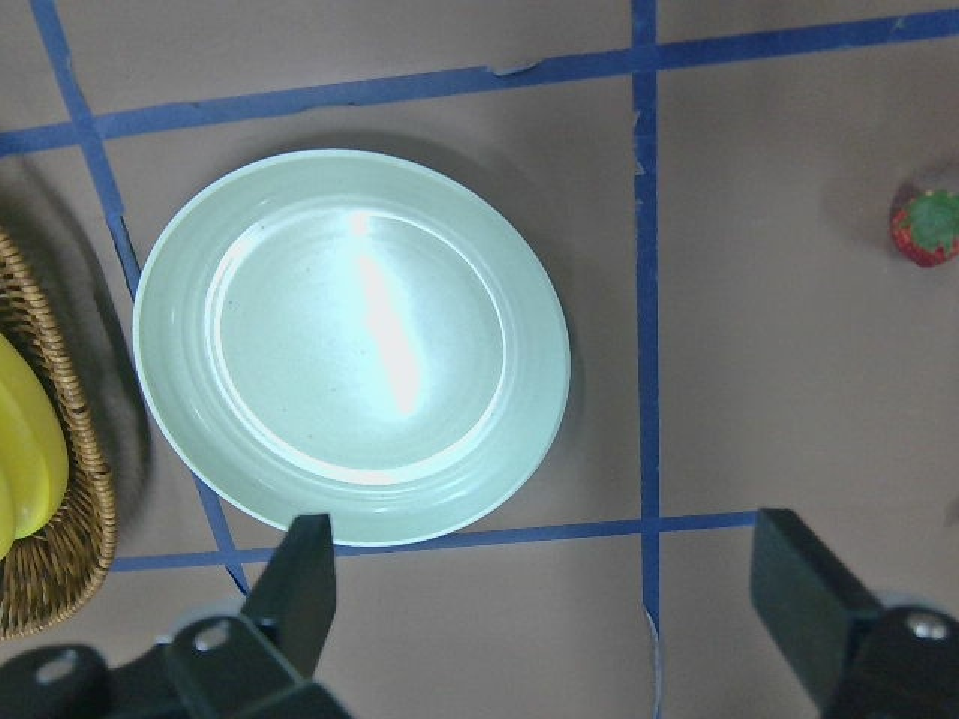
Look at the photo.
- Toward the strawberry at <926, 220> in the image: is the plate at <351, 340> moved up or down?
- up
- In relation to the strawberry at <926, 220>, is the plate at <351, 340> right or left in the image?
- left
